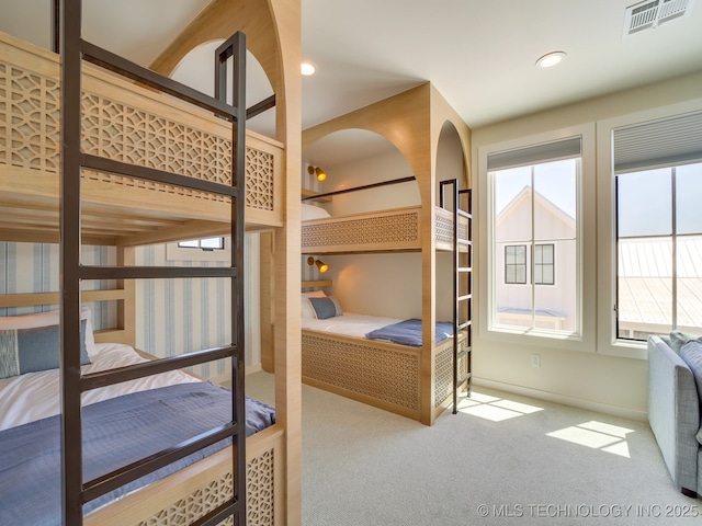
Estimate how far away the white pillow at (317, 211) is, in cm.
396.1
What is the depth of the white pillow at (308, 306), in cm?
390.4
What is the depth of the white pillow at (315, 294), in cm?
431.6
